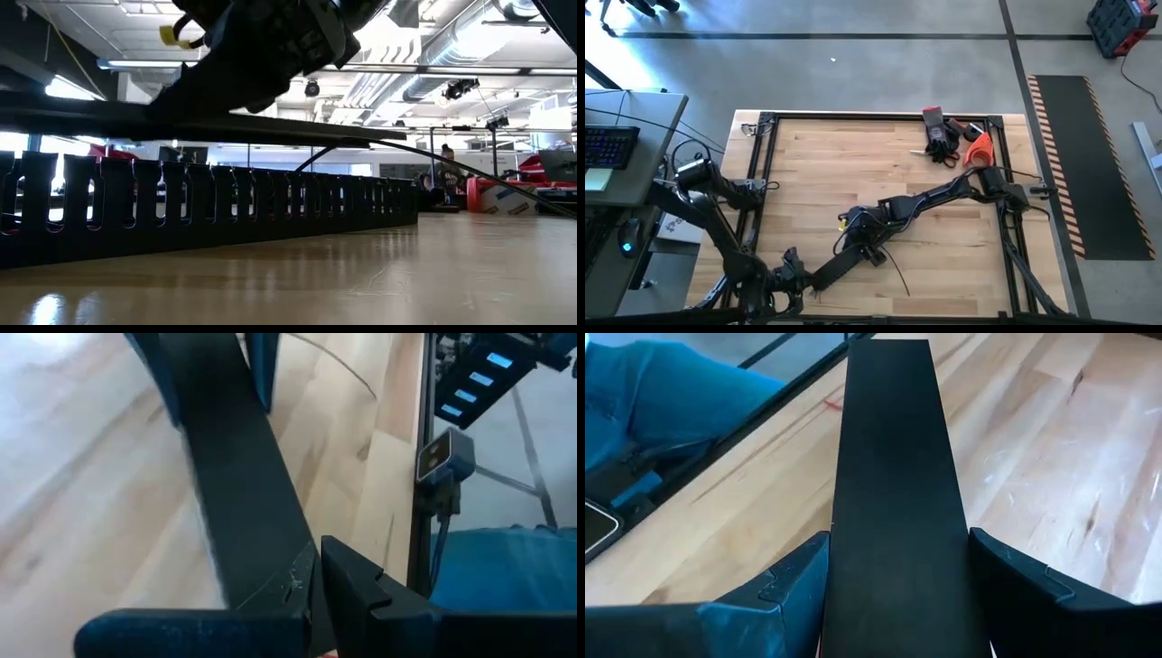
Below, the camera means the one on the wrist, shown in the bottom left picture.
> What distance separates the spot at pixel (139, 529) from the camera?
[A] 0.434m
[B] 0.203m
B
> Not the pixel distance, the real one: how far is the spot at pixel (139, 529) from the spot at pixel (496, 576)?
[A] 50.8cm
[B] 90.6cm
A
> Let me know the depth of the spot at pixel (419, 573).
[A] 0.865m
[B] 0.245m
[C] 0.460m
B
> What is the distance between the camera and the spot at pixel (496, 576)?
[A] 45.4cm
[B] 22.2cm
A
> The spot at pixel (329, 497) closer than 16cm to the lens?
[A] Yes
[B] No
B
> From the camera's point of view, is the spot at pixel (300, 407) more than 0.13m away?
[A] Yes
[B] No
A
